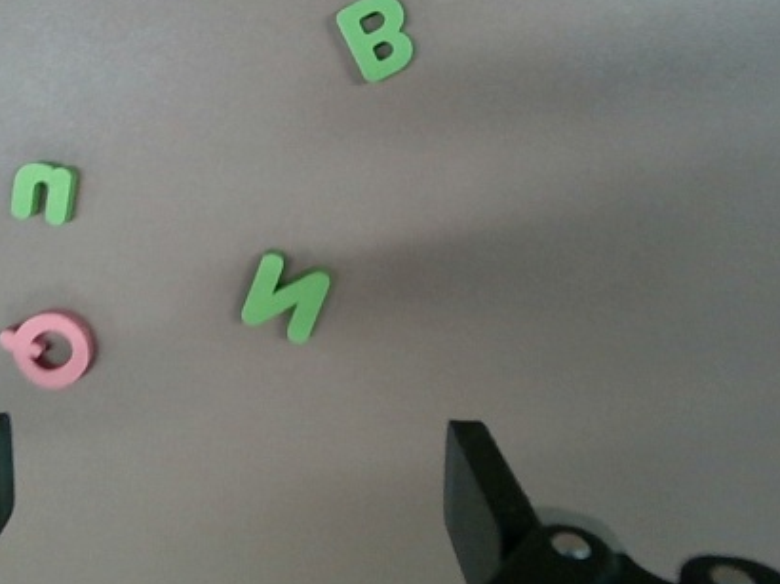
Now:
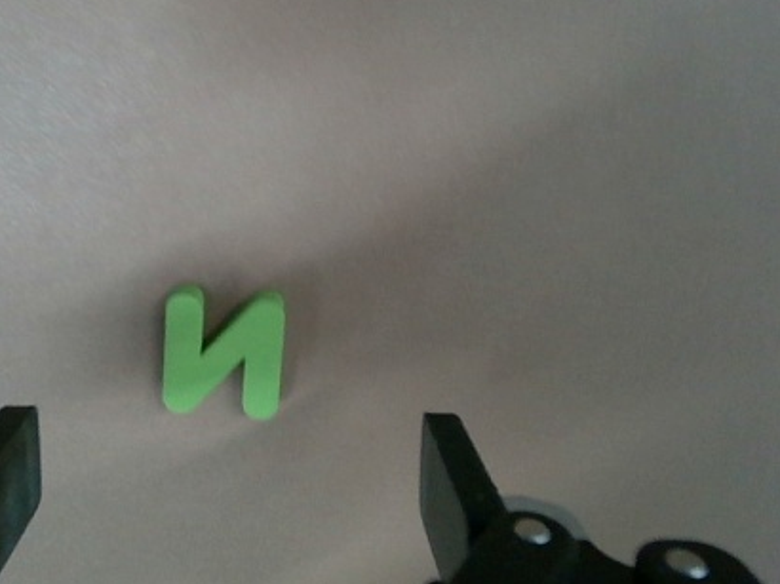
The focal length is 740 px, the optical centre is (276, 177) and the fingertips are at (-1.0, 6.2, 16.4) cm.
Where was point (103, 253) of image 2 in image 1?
[232, 217]
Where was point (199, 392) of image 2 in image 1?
[264, 316]
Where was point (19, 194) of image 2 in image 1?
[191, 170]
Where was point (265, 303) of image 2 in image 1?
[320, 274]
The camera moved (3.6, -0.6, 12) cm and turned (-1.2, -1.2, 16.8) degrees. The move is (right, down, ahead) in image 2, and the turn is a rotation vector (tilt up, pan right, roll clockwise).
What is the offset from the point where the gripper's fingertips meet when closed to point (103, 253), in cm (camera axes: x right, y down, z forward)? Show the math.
Same point in image 1: (232, 217)
Lens distortion: small
Corrected for the turn = (232, 217) rotated by (1.2, 1.2, -16.8) degrees = (259, 210)
Shift in x = 259 - 103 = 156 px
Pixels from centre = 259 - 276 = -17 px
Depth = (focal length · move right - pixels from centre · move ahead) / shift = (740 · 3.6 - (-17) · 12) / 156 = (2664 - (-204)) / 156 = 2868 / 156 = 18.4 cm
Right of the camera = (x - centre x) · depth / focal length = (103 - 276) · 18.4 / 740 = -4.3 cm
Down from the camera = (y - centre y) · depth / focal length = (253 - 177) · 18.4 / 740 = 1.9 cm
From the fingertips = (right, down, depth) - fingertips = (-4.3, 1.9, 18.4) - (-1.0, 6.2, 16.4) = (-3.3, -4.3, 2.0) cm
Between the fingers? no
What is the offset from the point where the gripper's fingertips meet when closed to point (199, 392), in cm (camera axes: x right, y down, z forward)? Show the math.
Same point in image 1: (264, 316)
Lens distortion: small
Corrected for the turn = (264, 316) rotated by (1.2, 1.2, -16.8) degrees = (318, 296)
Shift in x = 318 - 199 = 119 px
Pixels from centre = 318 - 276 = 42 px
Depth = (focal length · move right - pixels from centre · move ahead) / shift = (740 · 3.6 - 42 · 12) / 119 = (2664 - 504) / 119 = 2160 / 119 = 18.2 cm
Right of the camera = (x - centre x) · depth / focal length = (199 - 276) · 18.2 / 740 = -1.9 cm
Down from the camera = (y - centre y) · depth / focal length = (392 - 177) · 18.2 / 740 = 5.3 cm
From the fingertips = (right, down, depth) - fingertips = (-1.9, 5.3, 18.2) - (-1.0, 6.2, 16.4) = (-0.9, -0.9, 1.8) cm
Between the fingers? no
